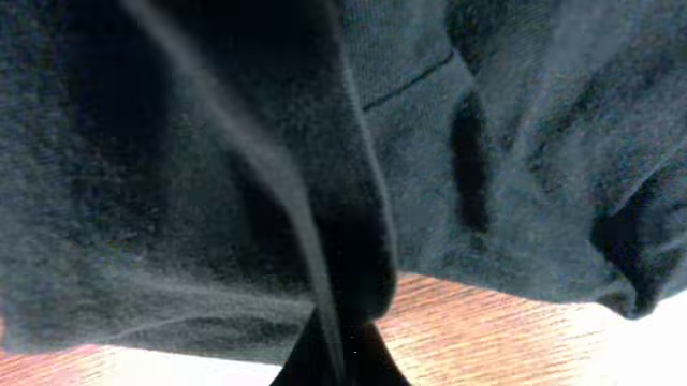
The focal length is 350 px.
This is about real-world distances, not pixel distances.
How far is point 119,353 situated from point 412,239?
11.0 centimetres

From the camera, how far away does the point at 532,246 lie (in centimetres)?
8.9

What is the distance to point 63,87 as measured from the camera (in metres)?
0.09

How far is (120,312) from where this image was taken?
11.1 cm

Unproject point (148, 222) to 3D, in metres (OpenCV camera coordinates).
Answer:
(-0.056, 0.008, 0.099)

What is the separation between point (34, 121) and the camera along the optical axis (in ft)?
0.30

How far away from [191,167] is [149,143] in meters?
0.01

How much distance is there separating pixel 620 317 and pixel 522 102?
0.06 metres

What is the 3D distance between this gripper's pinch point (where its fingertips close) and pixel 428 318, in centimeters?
2.5

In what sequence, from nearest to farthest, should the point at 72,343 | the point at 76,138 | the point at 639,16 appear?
the point at 639,16 → the point at 76,138 → the point at 72,343

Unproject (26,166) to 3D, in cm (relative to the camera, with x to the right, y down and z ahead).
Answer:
(-8.8, -0.8, 9.5)

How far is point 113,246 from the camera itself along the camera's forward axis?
0.334 feet

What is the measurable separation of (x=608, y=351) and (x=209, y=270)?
0.372 feet

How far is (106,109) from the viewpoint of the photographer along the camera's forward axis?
0.09 metres

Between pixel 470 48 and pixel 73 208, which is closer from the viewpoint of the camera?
pixel 470 48

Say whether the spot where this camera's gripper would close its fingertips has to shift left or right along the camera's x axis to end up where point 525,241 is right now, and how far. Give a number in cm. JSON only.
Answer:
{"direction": "right", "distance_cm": 4.7}

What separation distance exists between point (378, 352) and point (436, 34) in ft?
0.23

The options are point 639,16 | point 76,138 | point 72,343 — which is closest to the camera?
point 639,16

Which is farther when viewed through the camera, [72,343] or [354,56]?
[72,343]

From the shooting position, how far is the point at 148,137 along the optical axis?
92 mm

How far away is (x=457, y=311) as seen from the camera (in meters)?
0.10

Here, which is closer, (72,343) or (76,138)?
(76,138)

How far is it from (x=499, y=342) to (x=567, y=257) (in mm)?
31

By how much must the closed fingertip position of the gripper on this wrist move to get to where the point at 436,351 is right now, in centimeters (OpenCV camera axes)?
(2.8, 1.3, 0.7)

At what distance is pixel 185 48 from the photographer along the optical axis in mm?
82

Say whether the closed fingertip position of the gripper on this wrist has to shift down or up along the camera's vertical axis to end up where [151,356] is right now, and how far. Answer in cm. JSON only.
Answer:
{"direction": "down", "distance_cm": 2.3}

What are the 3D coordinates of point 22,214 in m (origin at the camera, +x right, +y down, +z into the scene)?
(-0.094, 0.006, 0.100)
